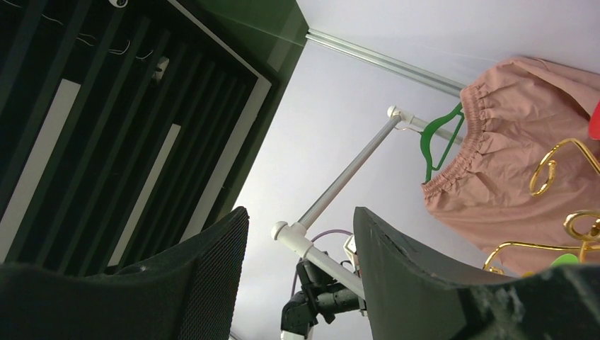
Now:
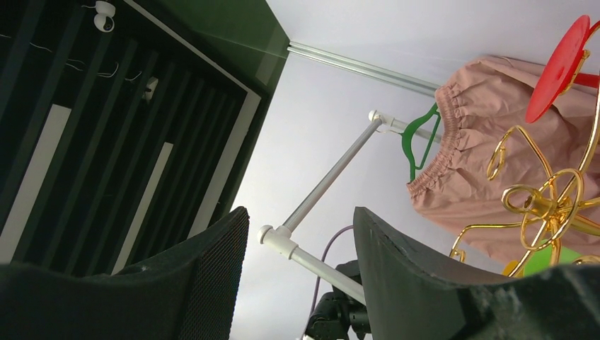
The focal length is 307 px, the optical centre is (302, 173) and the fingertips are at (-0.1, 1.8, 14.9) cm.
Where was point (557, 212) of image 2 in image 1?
out of view
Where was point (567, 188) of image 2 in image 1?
out of view
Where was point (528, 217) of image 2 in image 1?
[588, 244]
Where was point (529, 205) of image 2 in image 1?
[598, 234]
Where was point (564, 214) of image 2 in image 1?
out of view
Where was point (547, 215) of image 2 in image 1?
out of view
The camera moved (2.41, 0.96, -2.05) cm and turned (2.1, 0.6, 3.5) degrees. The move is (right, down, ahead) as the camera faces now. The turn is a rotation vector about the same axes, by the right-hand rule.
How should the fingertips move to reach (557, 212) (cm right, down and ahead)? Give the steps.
In image 1: out of view, so can't triangulate
Estimated depth ≈ 18.3 cm
Right of the camera ≈ 15.4 cm
Down from the camera ≈ 2.3 cm
Offset = (right, down, depth) − fingertips = (15.4, 2.3, 18.3) − (-0.1, 1.8, 14.9) = (15.5, 0.5, 3.4) cm
Would closing now pinch that exact spot? no
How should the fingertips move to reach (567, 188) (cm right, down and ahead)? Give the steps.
In image 1: out of view, so can't triangulate
Estimated depth ≈ 18.4 cm
Right of the camera ≈ 16.1 cm
Down from the camera ≈ 0.9 cm
Offset = (right, down, depth) − fingertips = (16.1, 0.9, 18.4) − (-0.1, 1.8, 14.9) = (16.2, -0.9, 3.5) cm
Would closing now pinch that exact spot? no
